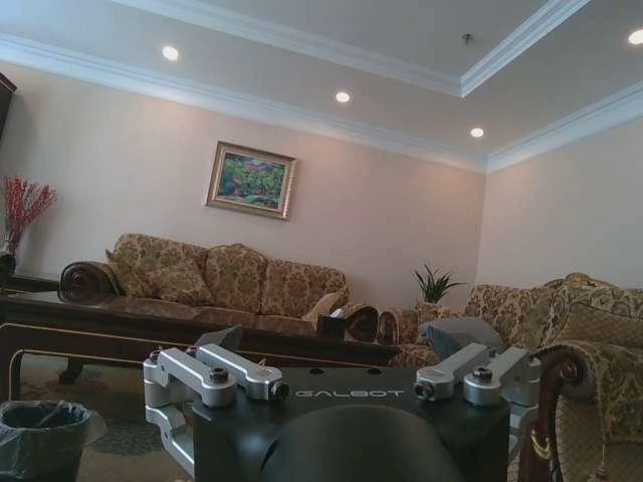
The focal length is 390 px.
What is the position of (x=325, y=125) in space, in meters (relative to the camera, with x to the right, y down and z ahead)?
(0.084, -1.246, 4.084)

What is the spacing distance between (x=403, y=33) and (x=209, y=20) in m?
1.431

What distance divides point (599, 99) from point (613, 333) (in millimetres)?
2439

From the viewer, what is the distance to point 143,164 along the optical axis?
143.52 inches

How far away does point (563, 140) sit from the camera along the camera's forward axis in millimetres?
3497

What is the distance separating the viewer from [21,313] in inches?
59.67

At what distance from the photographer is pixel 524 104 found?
10.915ft

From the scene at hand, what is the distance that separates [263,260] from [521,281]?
7.925ft

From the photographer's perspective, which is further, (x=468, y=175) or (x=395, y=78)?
(x=468, y=175)

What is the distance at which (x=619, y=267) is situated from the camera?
9.074ft

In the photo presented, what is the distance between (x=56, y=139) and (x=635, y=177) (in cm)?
469.6

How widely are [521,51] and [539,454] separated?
8.221 ft

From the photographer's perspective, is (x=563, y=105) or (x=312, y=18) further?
(x=563, y=105)

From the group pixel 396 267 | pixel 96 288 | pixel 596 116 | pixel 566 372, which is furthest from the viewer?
pixel 396 267

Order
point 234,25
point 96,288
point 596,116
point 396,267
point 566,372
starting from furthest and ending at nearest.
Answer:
point 396,267, point 596,116, point 234,25, point 96,288, point 566,372

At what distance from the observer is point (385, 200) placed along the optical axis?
13.724 feet

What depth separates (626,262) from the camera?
2724 mm

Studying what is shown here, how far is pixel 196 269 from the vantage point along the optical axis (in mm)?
3325

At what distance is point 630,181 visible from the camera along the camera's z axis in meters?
2.819

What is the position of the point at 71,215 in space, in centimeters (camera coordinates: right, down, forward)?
(-218.0, -26.1, 346.7)

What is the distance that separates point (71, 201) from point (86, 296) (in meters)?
1.931

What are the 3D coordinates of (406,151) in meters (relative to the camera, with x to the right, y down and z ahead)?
(0.977, -1.023, 4.287)

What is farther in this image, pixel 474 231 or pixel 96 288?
pixel 474 231
